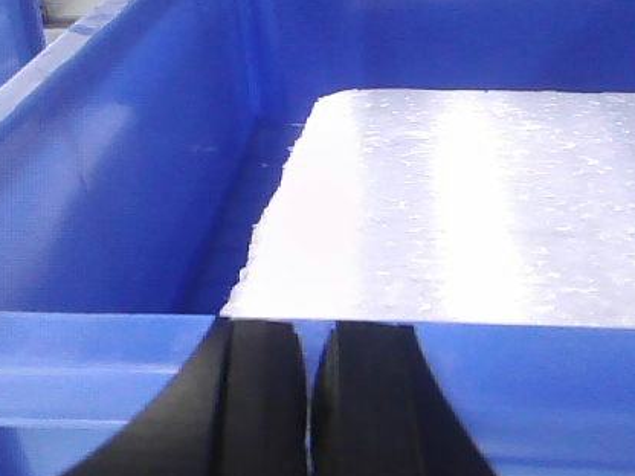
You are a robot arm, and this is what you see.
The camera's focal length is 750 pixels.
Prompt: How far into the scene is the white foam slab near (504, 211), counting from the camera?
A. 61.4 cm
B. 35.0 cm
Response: B. 35.0 cm

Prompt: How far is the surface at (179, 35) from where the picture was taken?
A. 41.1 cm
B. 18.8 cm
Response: A. 41.1 cm

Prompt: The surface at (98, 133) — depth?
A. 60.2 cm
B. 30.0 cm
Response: B. 30.0 cm

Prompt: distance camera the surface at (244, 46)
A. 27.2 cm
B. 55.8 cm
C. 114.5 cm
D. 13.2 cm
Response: B. 55.8 cm

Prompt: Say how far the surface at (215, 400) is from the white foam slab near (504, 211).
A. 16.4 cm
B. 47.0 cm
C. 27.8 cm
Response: C. 27.8 cm

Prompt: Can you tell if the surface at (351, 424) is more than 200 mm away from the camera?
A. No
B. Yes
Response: A. No

